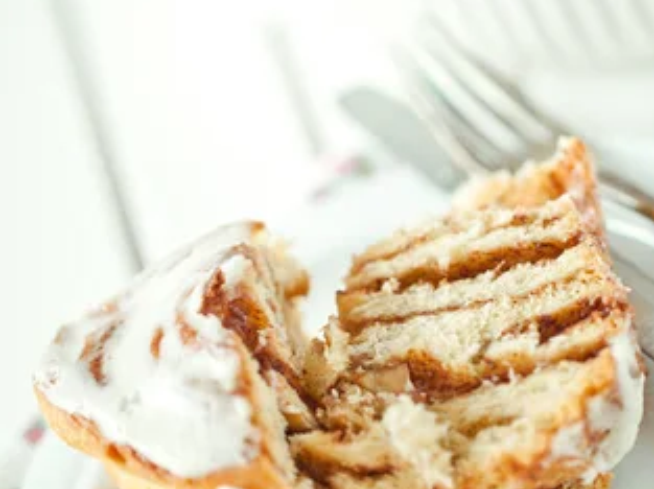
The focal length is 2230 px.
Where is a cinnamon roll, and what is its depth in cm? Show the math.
Pixel: (375, 400)
Edges: (65, 437), (638, 354)
Apparent size = sqrt((638 - 65)**2 + (437 - 354)**2) = 579 px
Real size ~ 12.5 cm
Distance from the camera = focal length * real size / apparent size = 2230 * 12.5 / 579 = 48.1 cm
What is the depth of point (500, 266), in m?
0.52
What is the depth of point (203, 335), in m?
0.48
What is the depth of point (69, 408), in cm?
48.4
